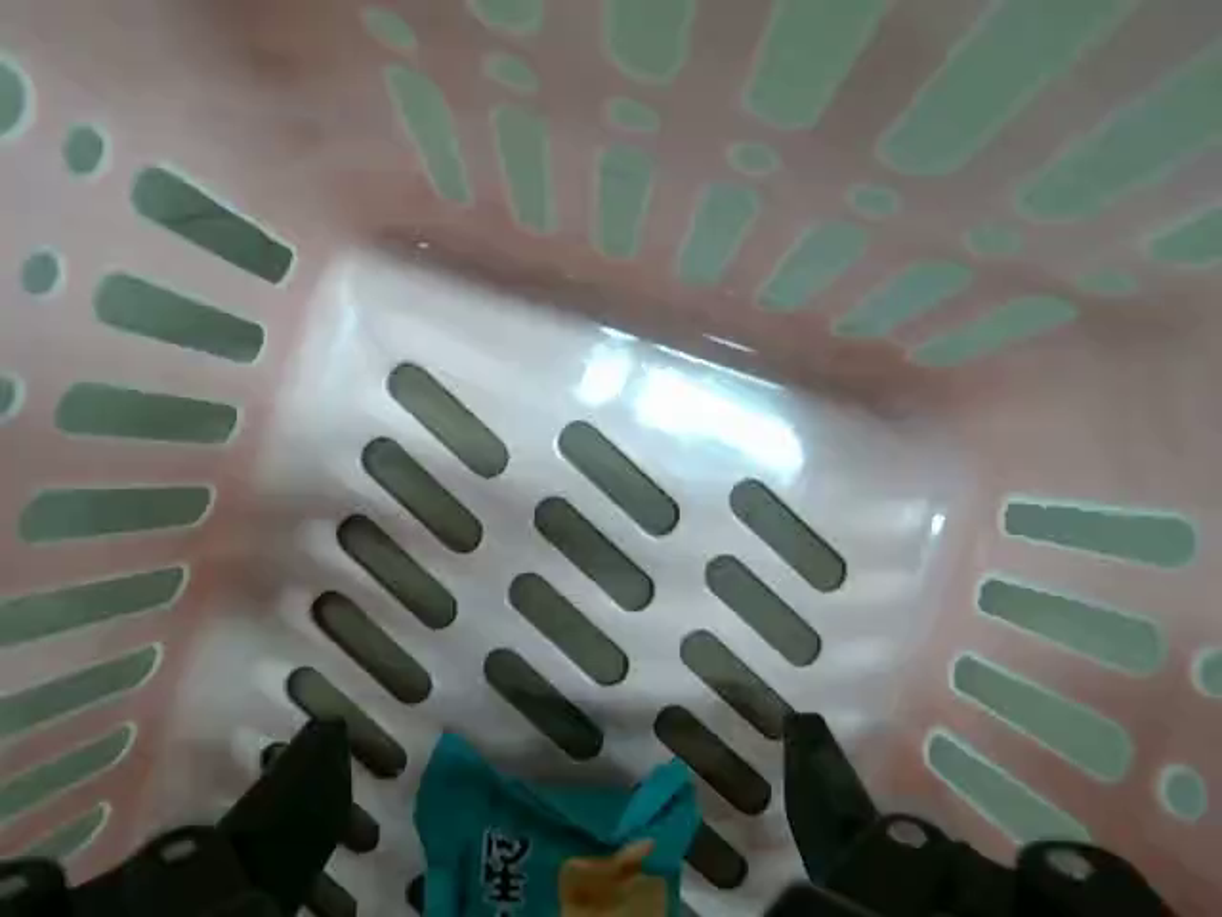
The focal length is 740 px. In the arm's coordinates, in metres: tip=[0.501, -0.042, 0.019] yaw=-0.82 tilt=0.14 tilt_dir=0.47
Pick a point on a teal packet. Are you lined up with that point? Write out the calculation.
Teal packet: pixel (556, 831)
Going straight down, the gripper lands at: (574, 700)
Error right in the picture: about -0.002 m
Error up in the picture: about -0.014 m
Picture right, in the arm's axes = (cos(yaw), sin(yaw)) = (cos(-0.82), sin(-0.82)) = (0.682, -0.731)
Picture up, in the arm's axes = (-sin(yaw), cos(yaw)) = (0.731, 0.682)
Move = error right * picture right + error up * picture up = -0.002 * (0.682, -0.731) + (-0.014) * (0.731, 0.682) = (-0.012, -0.008) m
New position = tip + move = (0.501, -0.042) + (-0.012, -0.008) = (0.489, -0.050) m
Length of the move = sqrt((-0.012)^2 + (-0.008)^2) = 0.014 m
Lined up (within 0.02 m)? 0.014 < 0.02, so yes
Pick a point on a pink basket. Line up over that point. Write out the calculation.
Pink basket: pixel (631, 392)
Going straight down, the gripper lands at: (574, 700)
Error right in the picture: about 0.014 m
Error up in the picture: about 0.071 m
Picture right, in the arm's axes = (cos(yaw), sin(yaw)) = (cos(-0.82), sin(-0.82)) = (0.682, -0.731)
Picture up, in the arm's axes = (-sin(yaw), cos(yaw)) = (0.731, 0.682)
Move = error right * picture right + error up * picture up = 0.014 * (0.682, -0.731) + 0.071 * (0.731, 0.682) = (0.061, 0.038) m
New position = tip + move = (0.501, -0.042) + (0.061, 0.038) = (0.562, -0.004) m
Length of the move = sqrt(0.061^2 + 0.038^2) = 0.072 m
Lined up before moving (within 0.02 m)? 0.072 >= 0.02, so no
